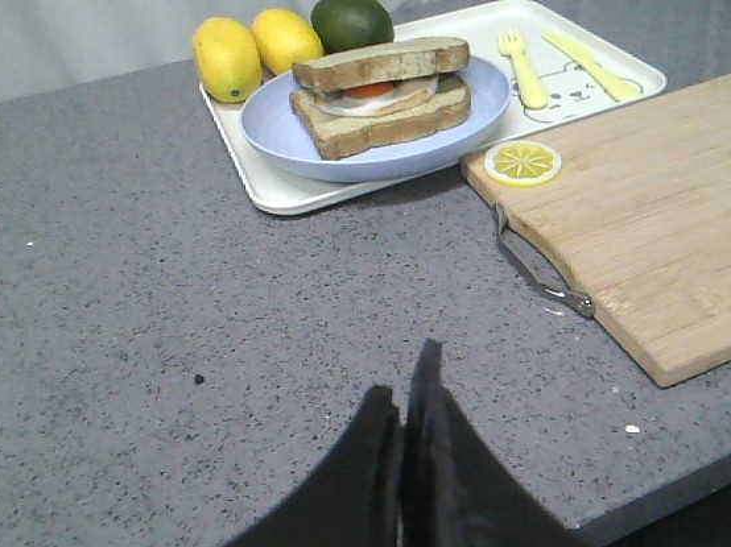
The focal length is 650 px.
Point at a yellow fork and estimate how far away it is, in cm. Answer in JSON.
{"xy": [533, 92], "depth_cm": 58.3}
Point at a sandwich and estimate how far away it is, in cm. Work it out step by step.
Location: (359, 99)
Opposite edges: (297, 115), (459, 75)
Apparent size = sqrt((459 - 297)^2 + (115 - 75)^2) = 167 px
Physical size ≈ 14.5 cm
Depth = focal length * physical size / apparent size = 650 * 14.5 / 167 = 56.4 cm
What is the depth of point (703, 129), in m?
0.50
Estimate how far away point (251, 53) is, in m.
0.60
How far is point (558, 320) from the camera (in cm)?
38.8
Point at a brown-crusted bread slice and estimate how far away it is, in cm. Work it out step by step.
Location: (339, 137)
Opposite edges: (304, 126), (469, 108)
Apparent size = sqrt((469 - 304)^2 + (126 - 108)^2) = 166 px
Physical size ≈ 13.6 cm
Depth = focal length * physical size / apparent size = 650 * 13.6 / 166 = 53.3 cm
